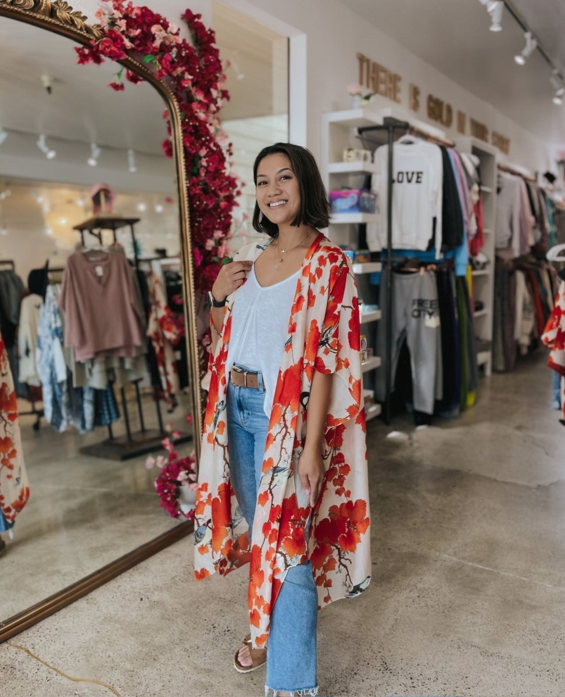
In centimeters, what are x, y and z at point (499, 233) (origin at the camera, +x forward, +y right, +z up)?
(635, 227, 120)

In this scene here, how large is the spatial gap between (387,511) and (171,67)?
2.35m

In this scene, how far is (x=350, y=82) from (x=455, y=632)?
140 inches

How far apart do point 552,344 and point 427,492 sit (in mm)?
1033

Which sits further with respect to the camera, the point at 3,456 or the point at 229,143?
the point at 229,143

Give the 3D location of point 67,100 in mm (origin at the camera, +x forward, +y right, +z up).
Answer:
(2764, -980, 1129)

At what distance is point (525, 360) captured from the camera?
714cm

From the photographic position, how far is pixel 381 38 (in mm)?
4609

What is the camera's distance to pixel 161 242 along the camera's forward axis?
357 centimetres

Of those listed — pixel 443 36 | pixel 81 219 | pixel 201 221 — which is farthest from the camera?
pixel 443 36

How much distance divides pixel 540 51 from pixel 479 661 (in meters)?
5.08

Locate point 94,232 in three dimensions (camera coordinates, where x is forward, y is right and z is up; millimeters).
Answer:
(3609, -1118, 693)

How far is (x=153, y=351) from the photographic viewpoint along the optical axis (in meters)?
3.88

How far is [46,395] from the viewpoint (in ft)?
11.6

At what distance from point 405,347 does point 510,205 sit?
268cm

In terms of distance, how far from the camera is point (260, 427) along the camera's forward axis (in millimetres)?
1732

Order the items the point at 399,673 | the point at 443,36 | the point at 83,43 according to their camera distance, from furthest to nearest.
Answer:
the point at 443,36, the point at 83,43, the point at 399,673

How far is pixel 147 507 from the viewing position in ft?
10.5

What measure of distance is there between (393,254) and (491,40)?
1.95m

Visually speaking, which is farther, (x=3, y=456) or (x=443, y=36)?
(x=443, y=36)

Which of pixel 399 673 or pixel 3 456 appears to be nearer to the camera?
pixel 399 673

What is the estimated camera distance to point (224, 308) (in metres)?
1.92

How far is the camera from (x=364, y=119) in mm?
3908
